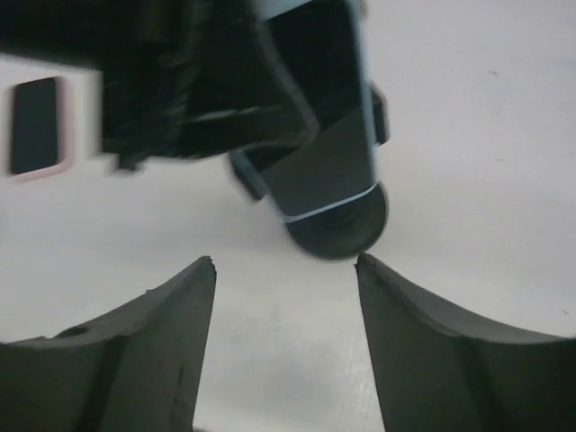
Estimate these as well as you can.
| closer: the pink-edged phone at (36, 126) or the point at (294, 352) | the point at (294, 352) |
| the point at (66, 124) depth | 45.2 centimeters |
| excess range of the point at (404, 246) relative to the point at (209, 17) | 25.1 centimeters |
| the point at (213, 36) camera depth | 12.9 centimeters |
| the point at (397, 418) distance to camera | 9.7 centimeters |
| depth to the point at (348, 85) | 19.5 centimeters |
